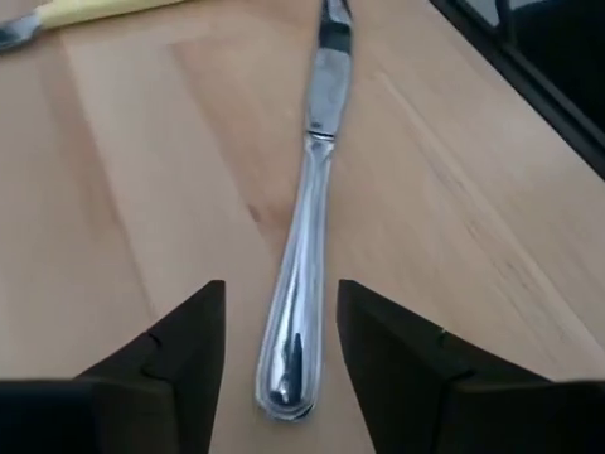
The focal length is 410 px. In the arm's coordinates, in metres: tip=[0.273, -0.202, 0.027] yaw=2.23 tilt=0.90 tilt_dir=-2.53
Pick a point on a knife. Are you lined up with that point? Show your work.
Knife: at (289, 365)
Where the gripper would land if it went straight down: (272, 335)
Offset right in the picture ≈ 0.005 m
Offset up in the picture ≈ -0.010 m
Picture right, in the arm's axes = (cos(yaw), sin(yaw)) = (cos(2.23), sin(2.23)) = (-0.612, 0.790)
Picture up, in the arm's axes = (-sin(yaw), cos(yaw)) = (-0.790, -0.612)
Move = offset right × picture right + offset up × picture up = 0.005 × (-0.612, 0.790) + (-0.010) × (-0.790, -0.612) = (0.005, 0.010) m
New position = tip + move = (0.273, -0.202) + (0.005, 0.010) = (0.278, -0.192) m
Length of the move = √(0.005² + 0.010²) = 0.011 m
Lined up (within 0.02 m)? 0.011 < 0.02, so yes
